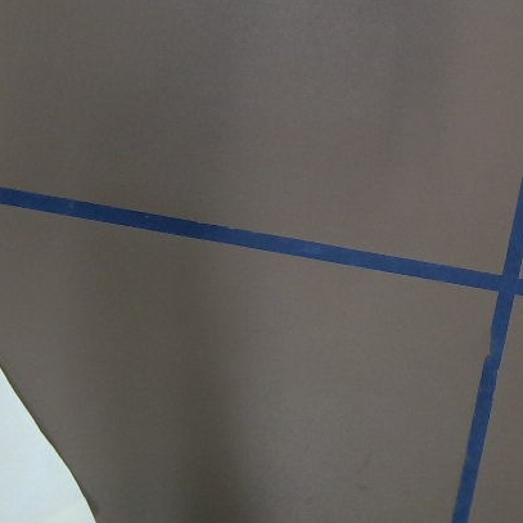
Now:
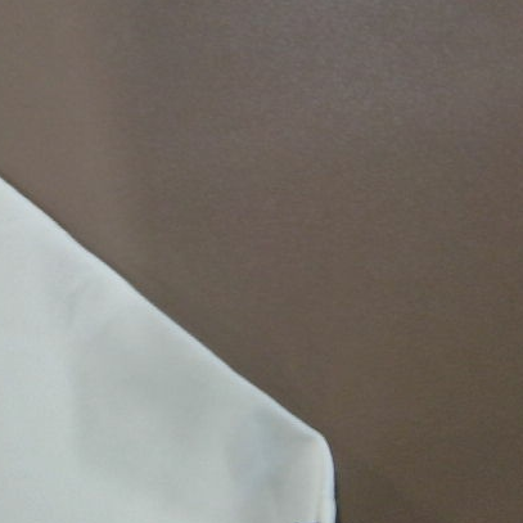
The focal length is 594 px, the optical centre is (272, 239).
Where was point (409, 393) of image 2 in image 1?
[113, 462]
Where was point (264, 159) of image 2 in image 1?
[88, 342]
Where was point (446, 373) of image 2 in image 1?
[132, 459]
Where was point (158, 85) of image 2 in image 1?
[52, 288]
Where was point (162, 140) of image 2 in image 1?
[44, 314]
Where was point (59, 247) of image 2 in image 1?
out of view
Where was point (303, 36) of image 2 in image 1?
[126, 296]
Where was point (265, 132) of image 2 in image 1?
[93, 330]
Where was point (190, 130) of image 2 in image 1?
[59, 315]
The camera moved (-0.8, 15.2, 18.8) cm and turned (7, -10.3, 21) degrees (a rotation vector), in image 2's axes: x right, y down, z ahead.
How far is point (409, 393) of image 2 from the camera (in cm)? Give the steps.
Same point in image 1: (113, 462)
Lens distortion: small
Without the rotation = (113, 462) rotated by (-7, 10.3, -21) degrees = (322, 568)
Disparity in y = 568 − 393 = 175 px
Pixels from centre = 568 − 239 = 329 px
Depth = (focal length × move down − pixels from centre × move ahead) ÷ disparity = (594 × 15.2 − 329 × 18.8) ÷ 175 = (9028.8 − 6185.2) ÷ 175 = 2843.6 ÷ 175 = 16.2 cm
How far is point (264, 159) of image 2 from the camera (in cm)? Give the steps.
Same point in image 1: (88, 342)
Lens distortion: small
Without the rotation = (88, 342) rotated by (-7, 10.3, -21) degrees = (255, 453)
Disparity in y = 453 − 159 = 294 px
Pixels from centre = 453 − 239 = 214 px
Depth = (focal length × move down − pixels from centre × move ahead) ÷ disparity = (594 × 15.2 − 214 × 18.8) ÷ 294 = (9028.8 − 4023.2) ÷ 294 = 5005.6 ÷ 294 = 17.0 cm
